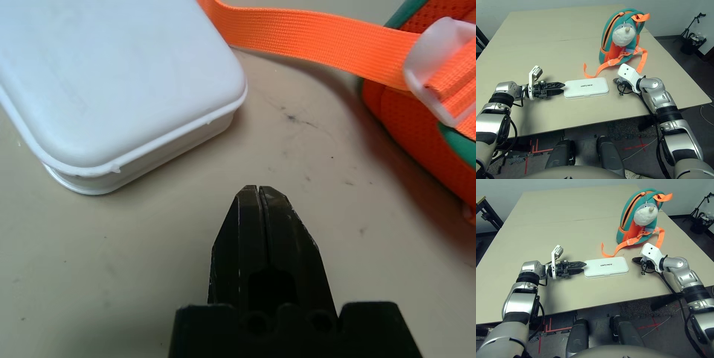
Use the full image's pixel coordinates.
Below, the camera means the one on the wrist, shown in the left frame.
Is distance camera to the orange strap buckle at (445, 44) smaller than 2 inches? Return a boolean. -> False
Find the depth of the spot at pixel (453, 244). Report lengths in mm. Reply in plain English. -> From the viewpoint of this photo, the spot at pixel (453, 244) is 175 millimetres away.
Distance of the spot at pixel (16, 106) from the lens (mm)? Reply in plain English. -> The camera sees the spot at pixel (16, 106) at a depth of 95 millimetres.
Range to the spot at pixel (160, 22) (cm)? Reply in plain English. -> The range from the camera to the spot at pixel (160, 22) is 12.3 centimetres.
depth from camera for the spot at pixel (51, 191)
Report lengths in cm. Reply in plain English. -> Measured from the camera, the spot at pixel (51, 191) is 11.0 centimetres away.
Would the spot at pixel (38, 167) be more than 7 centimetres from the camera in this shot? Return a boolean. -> True
